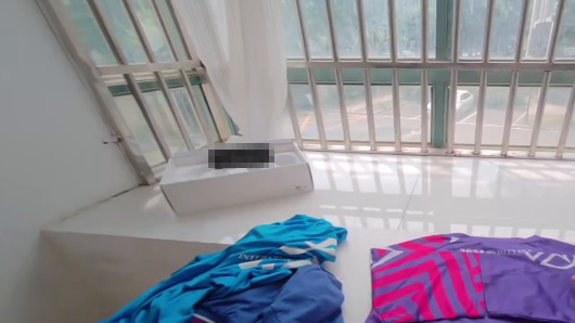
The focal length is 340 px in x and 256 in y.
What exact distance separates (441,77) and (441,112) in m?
0.162

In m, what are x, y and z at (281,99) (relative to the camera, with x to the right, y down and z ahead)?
(-0.011, -0.294, 1.332)

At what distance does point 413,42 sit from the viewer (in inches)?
43.86

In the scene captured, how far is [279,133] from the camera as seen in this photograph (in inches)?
56.40

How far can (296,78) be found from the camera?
131.1 cm

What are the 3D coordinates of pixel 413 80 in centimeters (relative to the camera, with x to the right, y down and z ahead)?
(40.8, -37.2, 110.1)

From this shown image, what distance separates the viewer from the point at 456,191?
4.082ft

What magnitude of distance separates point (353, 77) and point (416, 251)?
2.874 feet

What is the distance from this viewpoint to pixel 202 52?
1382 mm

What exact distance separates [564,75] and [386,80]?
588 mm

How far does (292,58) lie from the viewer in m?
1.229

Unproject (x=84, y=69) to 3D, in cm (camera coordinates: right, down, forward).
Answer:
(-46.8, -30.3, 113.5)

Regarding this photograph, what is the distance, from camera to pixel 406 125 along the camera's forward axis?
1192mm

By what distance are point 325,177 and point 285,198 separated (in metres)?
0.452

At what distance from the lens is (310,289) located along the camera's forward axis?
0.452 meters

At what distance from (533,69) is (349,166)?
2.765ft

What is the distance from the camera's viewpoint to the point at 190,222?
1.092 meters
